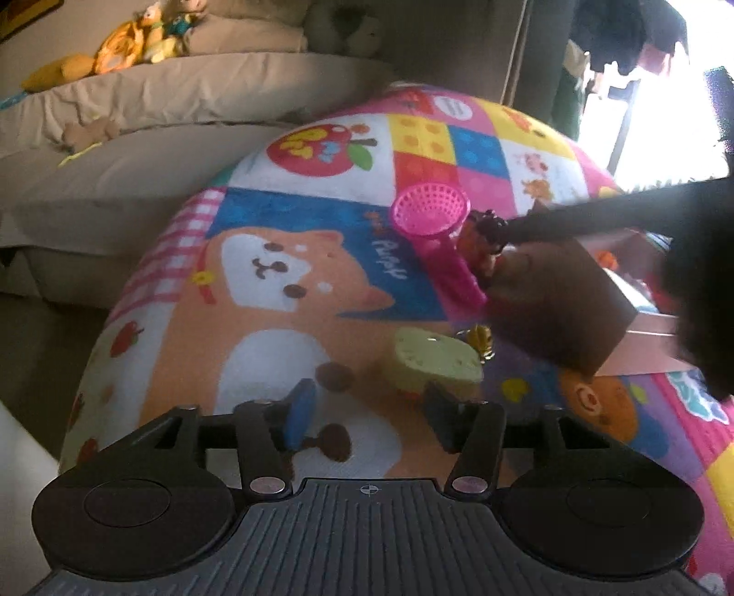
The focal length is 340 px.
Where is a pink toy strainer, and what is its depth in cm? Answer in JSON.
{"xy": [429, 215], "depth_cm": 33.6}
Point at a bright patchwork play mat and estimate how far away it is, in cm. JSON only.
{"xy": [257, 284], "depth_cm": 24.0}
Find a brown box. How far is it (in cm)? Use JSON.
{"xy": [559, 298], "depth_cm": 28.6}
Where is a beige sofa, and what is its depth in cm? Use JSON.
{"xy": [152, 114], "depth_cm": 95.4}
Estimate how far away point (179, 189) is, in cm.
60.4
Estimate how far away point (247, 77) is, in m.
0.943
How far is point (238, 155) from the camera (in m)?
0.756
